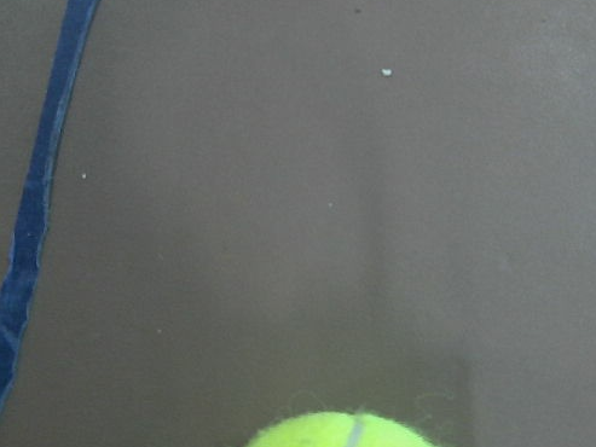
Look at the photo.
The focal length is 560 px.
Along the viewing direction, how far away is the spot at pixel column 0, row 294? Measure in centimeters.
16.9 centimeters
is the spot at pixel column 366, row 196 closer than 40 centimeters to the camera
yes
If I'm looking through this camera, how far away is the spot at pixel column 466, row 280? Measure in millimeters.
171 millimeters
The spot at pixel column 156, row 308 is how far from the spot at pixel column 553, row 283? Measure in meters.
0.121 meters
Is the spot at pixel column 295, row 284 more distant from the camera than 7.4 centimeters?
yes
